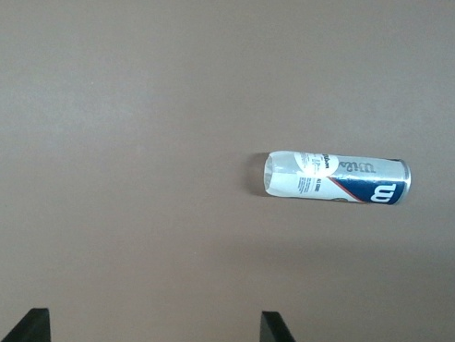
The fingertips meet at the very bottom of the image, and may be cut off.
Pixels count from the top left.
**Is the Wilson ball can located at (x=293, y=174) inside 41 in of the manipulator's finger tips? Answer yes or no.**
Yes.

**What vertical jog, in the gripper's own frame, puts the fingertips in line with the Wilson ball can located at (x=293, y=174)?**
2.4 in up.

